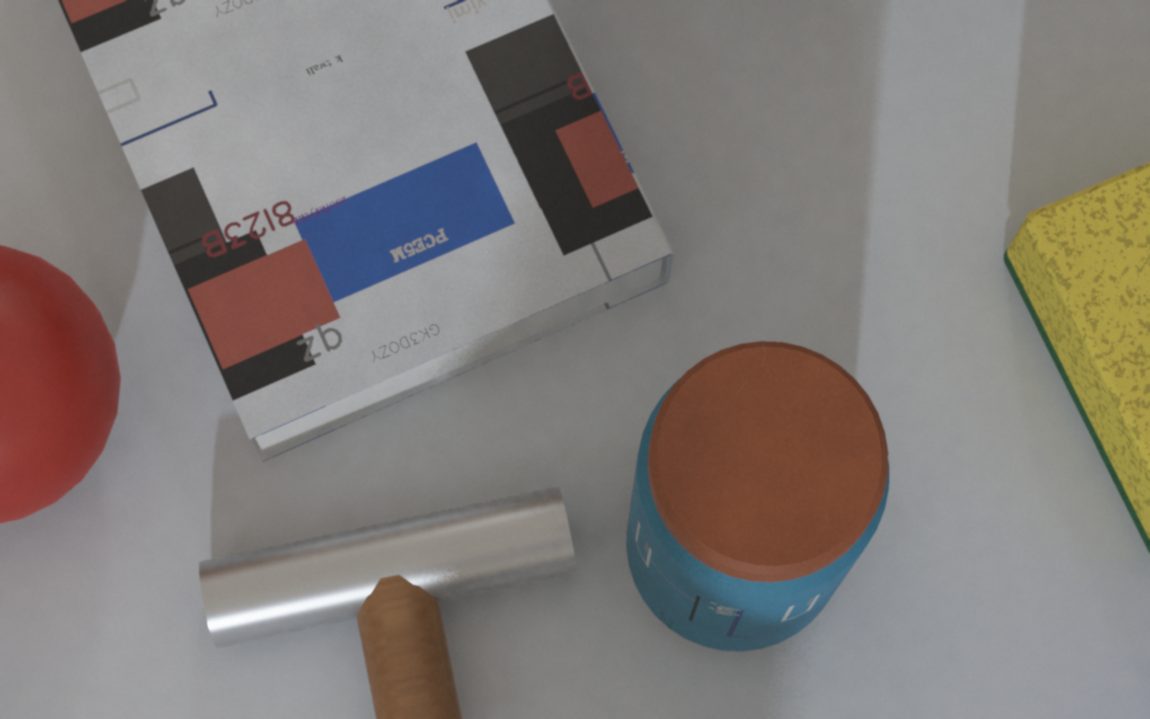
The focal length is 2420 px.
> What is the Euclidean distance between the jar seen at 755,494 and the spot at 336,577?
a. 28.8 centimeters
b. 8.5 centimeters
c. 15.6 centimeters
c
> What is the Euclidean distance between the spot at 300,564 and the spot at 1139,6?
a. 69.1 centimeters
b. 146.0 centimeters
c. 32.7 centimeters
c
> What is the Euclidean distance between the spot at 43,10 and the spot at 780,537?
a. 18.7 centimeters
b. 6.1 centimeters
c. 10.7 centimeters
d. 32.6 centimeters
d
